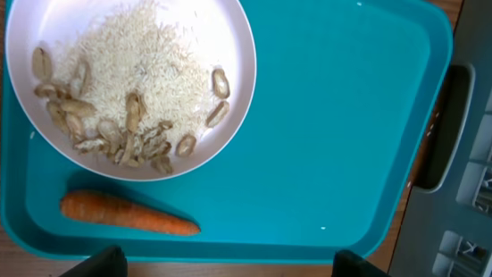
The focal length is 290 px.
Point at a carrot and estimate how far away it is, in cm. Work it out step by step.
Pixel: (91, 206)
Edges: (61, 202), (192, 222)
Apparent size = √((192 − 61)² + (222 − 202)²) = 133 px
Real size ≈ 11.8 cm
Depth = focal length × real size ÷ apparent size = 290 × 11.8 ÷ 133 = 25.7 cm
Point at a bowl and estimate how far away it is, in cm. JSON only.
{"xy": [47, 19], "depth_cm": 21.0}
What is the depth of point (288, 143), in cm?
30.7
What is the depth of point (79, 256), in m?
0.260
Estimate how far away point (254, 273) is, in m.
0.345
